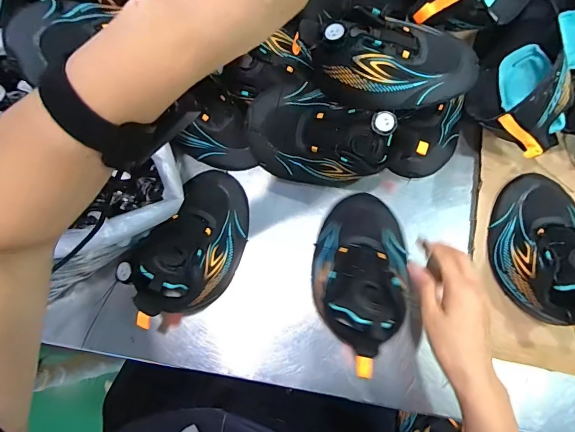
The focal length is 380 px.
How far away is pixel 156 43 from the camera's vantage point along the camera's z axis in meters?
0.203

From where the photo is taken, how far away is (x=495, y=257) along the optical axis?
46.8cm

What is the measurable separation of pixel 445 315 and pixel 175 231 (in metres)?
0.297

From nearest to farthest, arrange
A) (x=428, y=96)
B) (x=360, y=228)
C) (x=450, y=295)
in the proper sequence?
(x=450, y=295)
(x=428, y=96)
(x=360, y=228)

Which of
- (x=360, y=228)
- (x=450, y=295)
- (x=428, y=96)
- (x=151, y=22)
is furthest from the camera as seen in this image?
(x=360, y=228)

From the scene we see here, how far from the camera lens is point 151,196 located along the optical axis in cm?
41.8

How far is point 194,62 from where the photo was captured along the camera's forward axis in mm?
216

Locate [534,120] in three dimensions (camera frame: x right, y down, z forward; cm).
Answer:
(28.4, -11.0, 44.1)

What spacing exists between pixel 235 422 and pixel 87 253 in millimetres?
219

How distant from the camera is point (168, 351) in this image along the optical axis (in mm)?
455

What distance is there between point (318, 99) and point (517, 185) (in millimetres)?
275

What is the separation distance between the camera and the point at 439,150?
0.513m

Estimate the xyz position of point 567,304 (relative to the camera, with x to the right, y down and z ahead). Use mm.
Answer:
(306, 97, 420)

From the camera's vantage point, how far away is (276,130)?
1.544 feet

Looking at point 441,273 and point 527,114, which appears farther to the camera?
point 527,114

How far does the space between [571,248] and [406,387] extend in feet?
0.789

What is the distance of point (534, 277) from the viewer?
419mm

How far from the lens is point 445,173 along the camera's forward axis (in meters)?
0.518

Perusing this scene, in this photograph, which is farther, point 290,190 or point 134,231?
point 290,190

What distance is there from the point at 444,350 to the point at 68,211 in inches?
13.17

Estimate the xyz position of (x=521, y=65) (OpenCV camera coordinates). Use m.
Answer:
(0.305, -0.195, 0.499)

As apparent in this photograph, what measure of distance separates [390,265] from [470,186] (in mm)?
171

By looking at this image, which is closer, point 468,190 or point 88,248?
point 88,248
